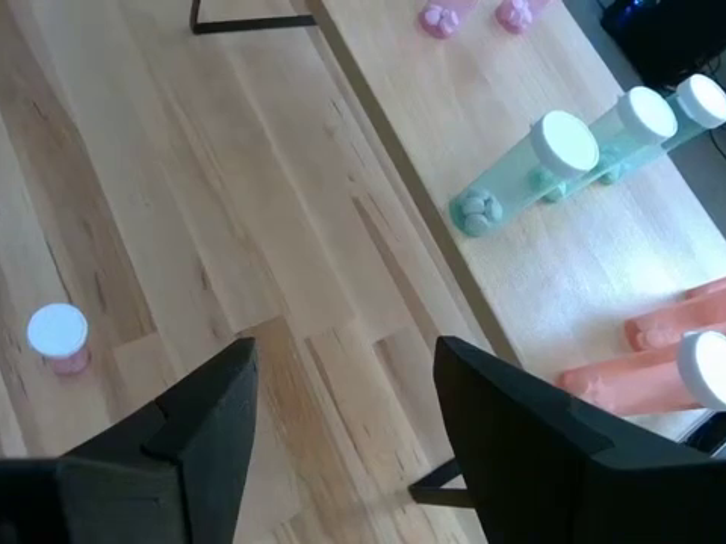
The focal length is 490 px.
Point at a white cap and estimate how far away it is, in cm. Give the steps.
Location: (713, 363)
Edges: (716, 333), (716, 410)
Span in the image = 410 − 333 = 77 px
Physical span ≈ 2.6 cm
Depth = focal length × physical span / span in the image = 490 × 2.6 / 77 = 16.5 cm
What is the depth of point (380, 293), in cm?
37.8
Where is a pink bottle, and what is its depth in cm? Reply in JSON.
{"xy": [685, 377], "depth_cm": 16.0}
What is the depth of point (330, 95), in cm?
43.3
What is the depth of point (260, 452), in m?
0.31
